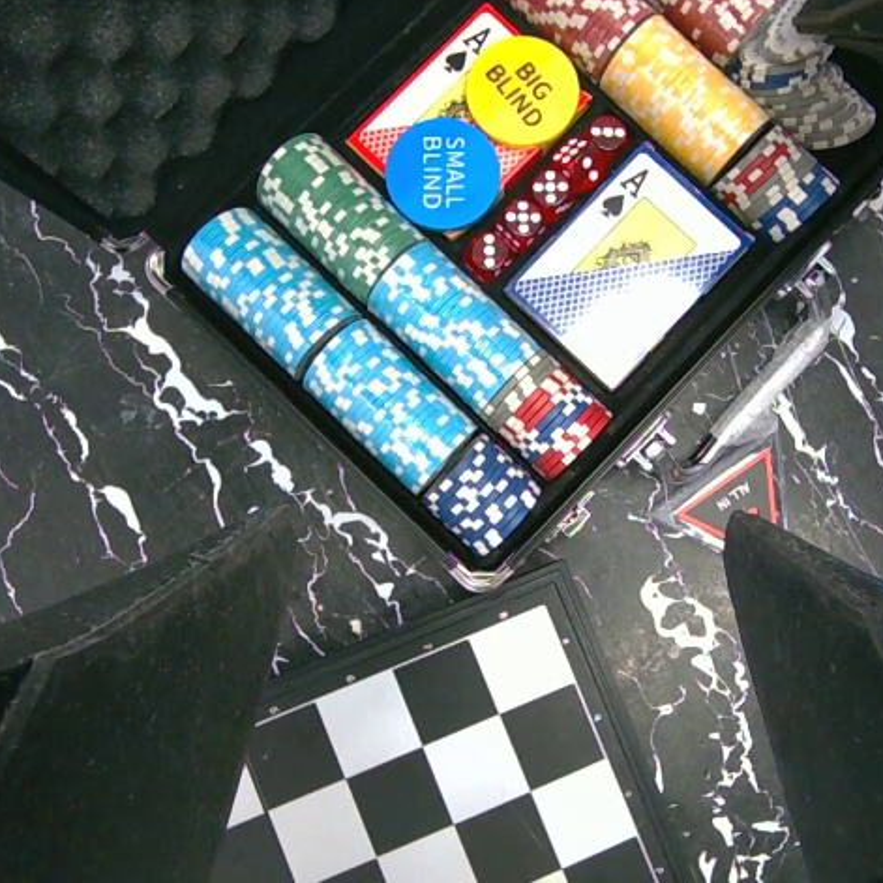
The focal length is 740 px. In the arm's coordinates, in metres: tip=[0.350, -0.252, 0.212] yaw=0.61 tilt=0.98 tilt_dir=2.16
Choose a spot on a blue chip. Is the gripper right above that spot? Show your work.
Blue chip: at (443, 165)
Spot straight below the gripper: (499, 524)
Error right in the image ~ -0.026 m
Error up in the image ~ 0.155 m
Image right, in the arm's axes = (cos(yaw), sin(yaw)) = (cos(0.61), sin(0.61)) = (0.820, 0.573)
Image up, in the arm's axes = (-sin(yaw), cos(yaw)) = (-0.573, 0.820)
Move = error right * image right + error up * image up = -0.026 * (0.820, 0.573) + 0.155 * (-0.573, 0.820) = (-0.110, 0.112) m
Goal = tip + move = (0.350, -0.252) + (-0.110, 0.112) = (0.240, -0.140) m
Distance to move = sqrt((-0.110)**2 + 0.112**2) = 0.157 m
Lined up (within 0.02 m)? 0.157 >= 0.02, so no
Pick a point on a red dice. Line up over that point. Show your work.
Red dice: at (488, 255)
Spot straight below the gripper: (499, 524)
Error right in the image ~ -0.006 m
Error up in the image ~ 0.117 m
Image right, in the arm's axes = (cos(yaw), sin(yaw)) = (cos(0.61), sin(0.61)) = (0.820, 0.573)
Image up, in the arm's axes = (-sin(yaw), cos(yaw)) = (-0.573, 0.820)
Move = error right * image right + error up * image up = -0.006 * (0.820, 0.573) + 0.117 * (-0.573, 0.820) = (-0.072, 0.093) m
Goal = tip + move = (0.350, -0.252) + (-0.072, 0.093) = (0.278, -0.159) m
Distance to move = sqrt((-0.072)**2 + 0.093**2) = 0.118 m
Lined up already (within 0.02 m)? 0.118 >= 0.02, so no
